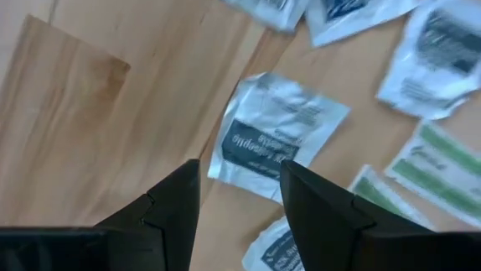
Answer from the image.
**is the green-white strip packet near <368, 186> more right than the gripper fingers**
yes

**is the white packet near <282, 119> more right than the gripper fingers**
yes

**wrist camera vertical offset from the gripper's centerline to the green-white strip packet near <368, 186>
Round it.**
Viewed through the wrist-mounted camera, the green-white strip packet near <368, 186> is displaced vertically from the gripper's boresight by 2 cm down.

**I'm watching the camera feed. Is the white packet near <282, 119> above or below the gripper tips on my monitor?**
In the picture, the white packet near <282, 119> is above the gripper tips.

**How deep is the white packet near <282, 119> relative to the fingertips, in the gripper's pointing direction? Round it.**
The along-axis distance from the fingertips to the white packet near <282, 119> works out to 2 cm.

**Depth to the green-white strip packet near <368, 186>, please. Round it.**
Relative to the camera, the green-white strip packet near <368, 186> sits at a depth of 14 cm.

